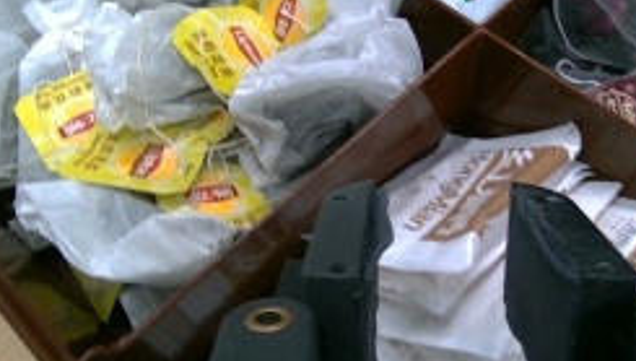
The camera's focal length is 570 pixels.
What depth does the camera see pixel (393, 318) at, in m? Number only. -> 0.132
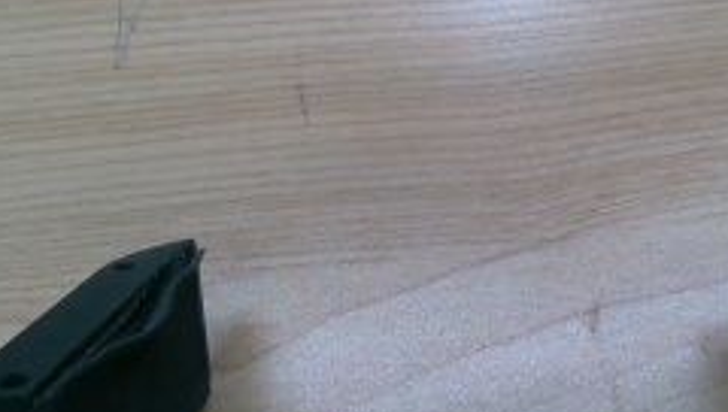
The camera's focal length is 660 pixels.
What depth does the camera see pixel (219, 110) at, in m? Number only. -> 0.128
